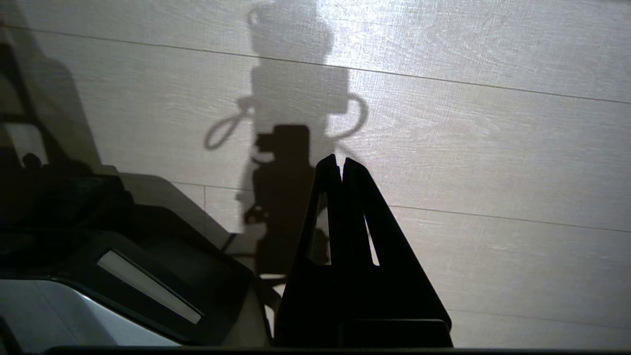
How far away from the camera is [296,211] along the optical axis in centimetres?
49.3

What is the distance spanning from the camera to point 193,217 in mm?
501

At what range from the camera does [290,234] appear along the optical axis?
511 mm

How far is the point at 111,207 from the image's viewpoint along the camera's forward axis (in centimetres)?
47.5
